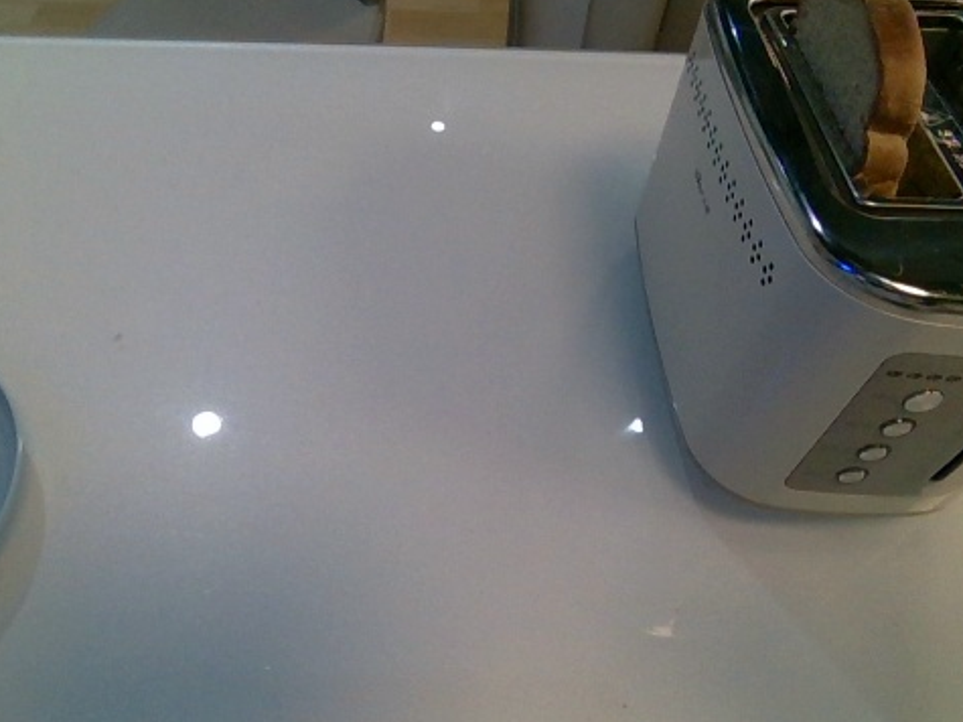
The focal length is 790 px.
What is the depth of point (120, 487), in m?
0.46
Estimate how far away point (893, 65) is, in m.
0.31
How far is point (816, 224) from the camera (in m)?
0.31
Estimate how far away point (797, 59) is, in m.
0.38
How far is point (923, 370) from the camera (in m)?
0.32
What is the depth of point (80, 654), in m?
0.41
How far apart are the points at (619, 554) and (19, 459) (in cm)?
33.3
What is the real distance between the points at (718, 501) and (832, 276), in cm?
16.5
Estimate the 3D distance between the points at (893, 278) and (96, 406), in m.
0.42
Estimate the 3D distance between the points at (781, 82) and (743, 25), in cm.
4.6
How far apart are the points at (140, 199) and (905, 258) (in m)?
0.50
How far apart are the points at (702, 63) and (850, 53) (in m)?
0.10
